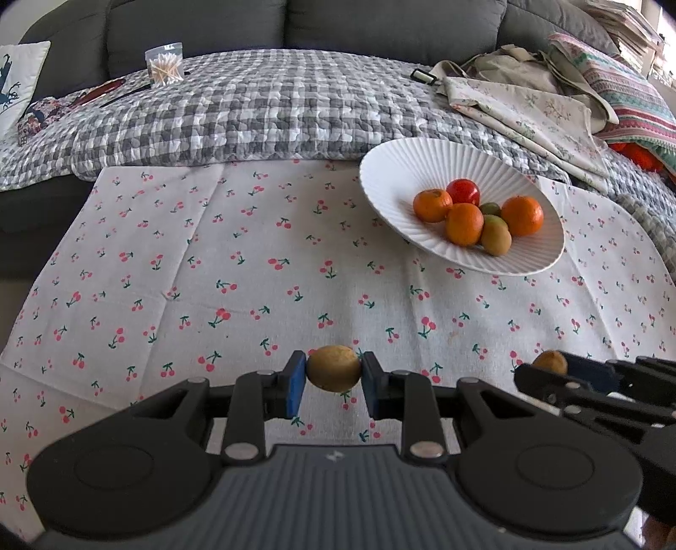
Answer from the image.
Which is farther from the spot the photo was taken from, pixel (451, 276) or pixel (539, 101)?
pixel (539, 101)
I need to know which of pixel (511, 212) and pixel (203, 196) is farther from the camera.
pixel (203, 196)
How far is pixel (451, 276) from pixel (511, 212) in cm? Leave out the unit.
8.6
